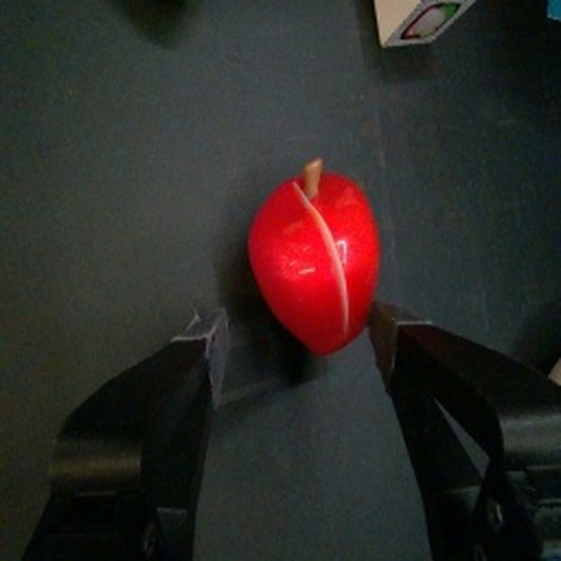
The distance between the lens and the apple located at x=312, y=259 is 13.3 centimetres.
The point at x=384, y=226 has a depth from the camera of 21.7 centimetres.
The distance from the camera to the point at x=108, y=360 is 16.7 centimetres.
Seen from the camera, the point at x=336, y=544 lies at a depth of 19.1 centimetres.
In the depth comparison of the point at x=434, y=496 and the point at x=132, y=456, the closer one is the point at x=132, y=456.
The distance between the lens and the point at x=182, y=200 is 18.4 centimetres.
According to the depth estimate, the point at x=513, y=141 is 25.5 centimetres from the camera.
